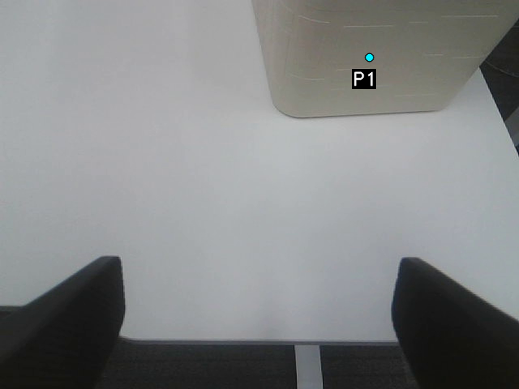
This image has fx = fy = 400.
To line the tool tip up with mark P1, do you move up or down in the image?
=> Up.
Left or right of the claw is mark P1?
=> Right.
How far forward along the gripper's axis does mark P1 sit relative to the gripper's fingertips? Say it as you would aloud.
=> Twenty-eight centimetres.
